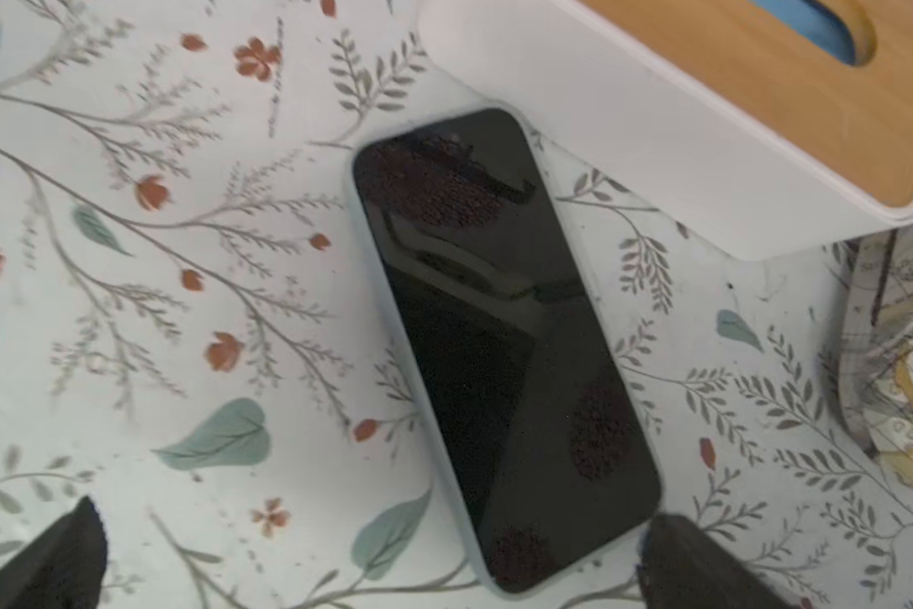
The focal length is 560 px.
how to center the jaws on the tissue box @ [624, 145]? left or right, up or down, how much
Right 94 mm, then up 18 mm
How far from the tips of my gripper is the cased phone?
113 mm
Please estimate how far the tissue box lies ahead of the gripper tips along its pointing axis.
146 mm
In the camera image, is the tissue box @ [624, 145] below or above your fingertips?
Above
